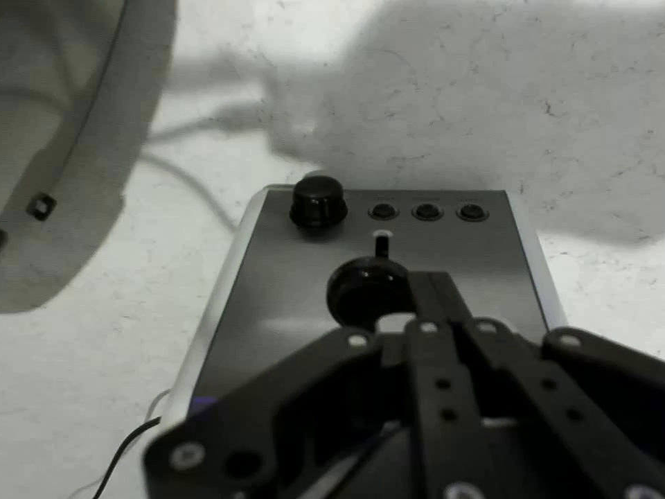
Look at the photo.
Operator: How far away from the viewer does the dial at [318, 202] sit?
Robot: 244 millimeters
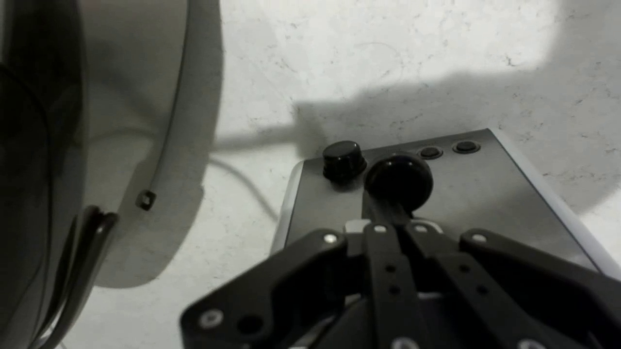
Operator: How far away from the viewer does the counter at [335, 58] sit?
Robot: 248 millimeters
